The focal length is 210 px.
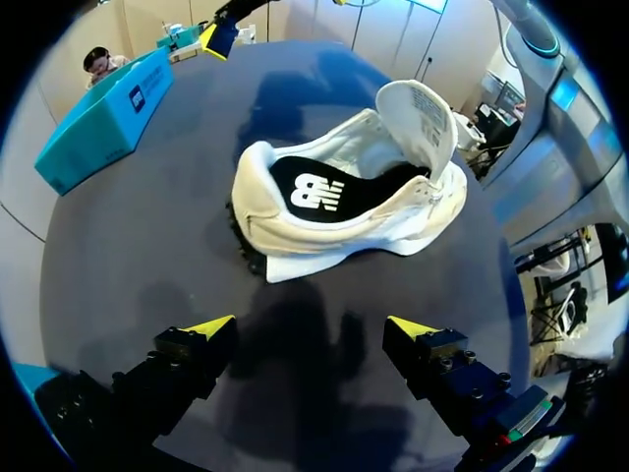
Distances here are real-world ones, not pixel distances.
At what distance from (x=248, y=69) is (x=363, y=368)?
664 mm

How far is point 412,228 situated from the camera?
0.597 feet

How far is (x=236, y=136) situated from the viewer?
276 millimetres

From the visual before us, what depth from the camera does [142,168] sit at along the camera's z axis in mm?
240

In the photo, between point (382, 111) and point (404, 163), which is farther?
point (404, 163)

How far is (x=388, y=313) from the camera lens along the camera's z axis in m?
0.197

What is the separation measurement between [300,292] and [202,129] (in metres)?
0.307

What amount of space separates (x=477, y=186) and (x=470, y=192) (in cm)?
4.0

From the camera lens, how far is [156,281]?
7.15 inches

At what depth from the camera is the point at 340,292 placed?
0.661 ft

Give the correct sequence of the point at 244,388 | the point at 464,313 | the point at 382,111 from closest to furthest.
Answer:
the point at 382,111, the point at 244,388, the point at 464,313

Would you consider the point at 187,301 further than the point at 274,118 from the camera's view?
No

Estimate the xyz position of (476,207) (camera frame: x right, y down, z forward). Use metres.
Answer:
(0.282, -0.057, 0.274)

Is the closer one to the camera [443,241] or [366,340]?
[366,340]

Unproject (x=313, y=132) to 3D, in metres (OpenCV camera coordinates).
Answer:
(0.001, -0.168, 0.292)

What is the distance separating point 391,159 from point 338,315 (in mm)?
169

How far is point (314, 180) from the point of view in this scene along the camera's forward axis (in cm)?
16.2

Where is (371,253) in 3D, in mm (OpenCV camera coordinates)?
(64, 14, 222)

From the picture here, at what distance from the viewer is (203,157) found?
0.254 meters

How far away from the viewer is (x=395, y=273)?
0.215m

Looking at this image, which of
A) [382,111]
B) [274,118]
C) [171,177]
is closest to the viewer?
[382,111]

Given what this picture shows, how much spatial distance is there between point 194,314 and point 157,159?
0.832 ft

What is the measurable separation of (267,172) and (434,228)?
180 millimetres
